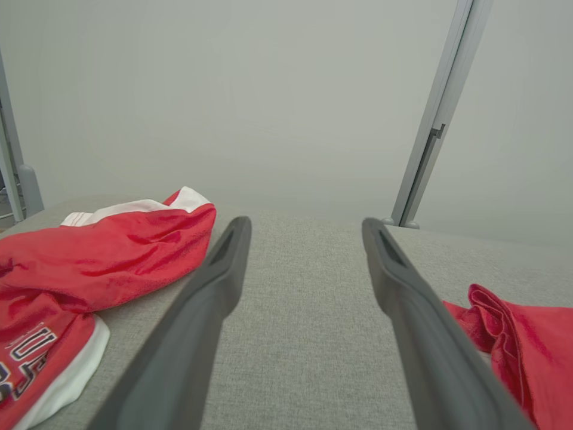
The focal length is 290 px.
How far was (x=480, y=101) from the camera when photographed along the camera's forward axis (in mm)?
619

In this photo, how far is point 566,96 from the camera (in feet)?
1.925

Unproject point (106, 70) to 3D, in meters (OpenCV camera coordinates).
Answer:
(-0.405, -0.328, 0.679)

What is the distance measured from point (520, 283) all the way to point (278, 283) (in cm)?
30.9

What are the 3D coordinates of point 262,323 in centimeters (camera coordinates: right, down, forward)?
(-2.0, 9.5, 26.1)

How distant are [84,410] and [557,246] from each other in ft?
3.503

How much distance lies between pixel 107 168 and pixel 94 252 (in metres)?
0.613

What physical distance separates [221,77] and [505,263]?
0.655m

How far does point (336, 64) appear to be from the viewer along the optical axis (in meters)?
0.622

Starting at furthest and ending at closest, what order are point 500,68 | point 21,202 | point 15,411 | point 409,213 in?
point 21,202, point 409,213, point 500,68, point 15,411

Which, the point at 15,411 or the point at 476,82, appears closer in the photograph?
the point at 15,411

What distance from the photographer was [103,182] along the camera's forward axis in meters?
0.817

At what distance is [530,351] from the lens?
0.660ft

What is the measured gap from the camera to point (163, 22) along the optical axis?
0.622 m

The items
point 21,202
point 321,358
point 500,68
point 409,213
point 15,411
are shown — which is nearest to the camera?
point 15,411

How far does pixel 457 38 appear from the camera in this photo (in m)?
0.570

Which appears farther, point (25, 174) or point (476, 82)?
point (25, 174)

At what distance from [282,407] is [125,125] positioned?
2.448 ft

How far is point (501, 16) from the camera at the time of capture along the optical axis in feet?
1.772

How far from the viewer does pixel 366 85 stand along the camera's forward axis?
634mm

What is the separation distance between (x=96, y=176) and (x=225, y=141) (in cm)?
37.1

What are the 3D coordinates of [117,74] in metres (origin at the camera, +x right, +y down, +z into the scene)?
(-0.381, -0.319, 0.681)

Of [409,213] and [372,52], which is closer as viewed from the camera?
[372,52]
